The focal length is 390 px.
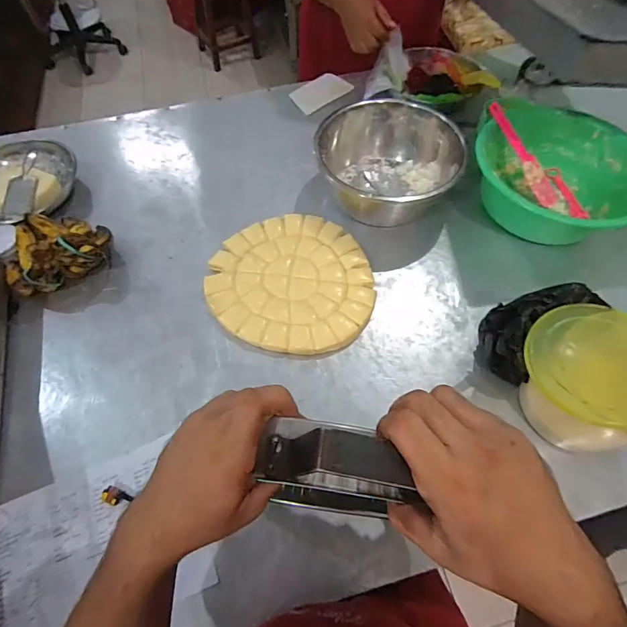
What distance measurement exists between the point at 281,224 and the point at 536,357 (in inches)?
19.67

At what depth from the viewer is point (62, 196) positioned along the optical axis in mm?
785

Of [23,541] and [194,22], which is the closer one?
[23,541]

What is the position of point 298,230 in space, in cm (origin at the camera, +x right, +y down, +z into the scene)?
(-3.0, -16.4, 75.6)

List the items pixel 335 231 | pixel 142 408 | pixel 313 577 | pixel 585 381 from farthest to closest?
pixel 335 231 → pixel 142 408 → pixel 313 577 → pixel 585 381

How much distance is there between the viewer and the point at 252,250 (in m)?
0.736

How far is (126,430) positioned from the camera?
597 mm

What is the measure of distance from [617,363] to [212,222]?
27.82 inches

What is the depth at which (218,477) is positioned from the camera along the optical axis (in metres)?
0.258

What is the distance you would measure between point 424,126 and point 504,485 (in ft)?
2.225

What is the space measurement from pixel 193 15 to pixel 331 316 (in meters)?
2.335

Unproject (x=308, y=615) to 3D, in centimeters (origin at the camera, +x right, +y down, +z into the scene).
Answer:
(-0.5, 28.1, 37.0)

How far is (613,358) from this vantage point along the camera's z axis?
480mm

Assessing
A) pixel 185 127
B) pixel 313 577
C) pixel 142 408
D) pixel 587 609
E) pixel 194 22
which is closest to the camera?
pixel 587 609

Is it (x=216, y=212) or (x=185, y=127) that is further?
(x=185, y=127)

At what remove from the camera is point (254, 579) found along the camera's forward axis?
0.520m

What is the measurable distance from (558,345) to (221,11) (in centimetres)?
246.0

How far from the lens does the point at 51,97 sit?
2205 millimetres

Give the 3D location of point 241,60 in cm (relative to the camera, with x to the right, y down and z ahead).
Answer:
(-44.3, -154.7, 230.8)

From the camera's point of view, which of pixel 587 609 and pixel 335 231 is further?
pixel 335 231

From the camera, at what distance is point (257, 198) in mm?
820

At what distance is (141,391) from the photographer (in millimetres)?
623

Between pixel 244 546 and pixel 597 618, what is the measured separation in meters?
0.423
